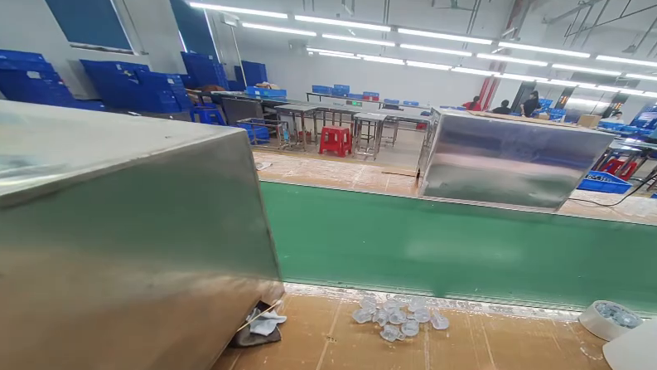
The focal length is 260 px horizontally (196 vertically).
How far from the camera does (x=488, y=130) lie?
32.49 inches

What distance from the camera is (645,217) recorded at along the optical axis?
824 millimetres

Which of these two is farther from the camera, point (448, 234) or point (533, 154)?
point (448, 234)

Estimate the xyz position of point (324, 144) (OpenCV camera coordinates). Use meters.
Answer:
(-0.010, -0.804, 4.392)

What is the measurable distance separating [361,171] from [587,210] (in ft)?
3.466

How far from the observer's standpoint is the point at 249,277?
15.03 inches

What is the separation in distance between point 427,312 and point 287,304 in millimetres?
269

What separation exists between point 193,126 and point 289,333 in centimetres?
41.5

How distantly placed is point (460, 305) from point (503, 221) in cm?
63.8

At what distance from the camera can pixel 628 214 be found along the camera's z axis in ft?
2.808

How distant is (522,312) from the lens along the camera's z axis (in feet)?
1.320

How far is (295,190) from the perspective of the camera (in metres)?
1.233

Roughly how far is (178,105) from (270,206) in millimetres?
6373

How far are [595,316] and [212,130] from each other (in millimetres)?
720

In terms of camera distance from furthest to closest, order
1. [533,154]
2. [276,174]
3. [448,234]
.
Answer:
1. [276,174]
2. [448,234]
3. [533,154]

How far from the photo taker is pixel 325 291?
51.0 cm

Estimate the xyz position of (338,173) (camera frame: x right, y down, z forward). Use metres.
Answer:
(0.052, -0.066, 1.271)

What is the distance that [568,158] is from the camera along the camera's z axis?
84.6cm

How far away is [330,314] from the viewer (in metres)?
0.443

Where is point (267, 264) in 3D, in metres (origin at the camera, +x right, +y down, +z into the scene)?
(-0.097, 0.171, 0.434)

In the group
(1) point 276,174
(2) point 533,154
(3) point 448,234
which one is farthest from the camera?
(1) point 276,174
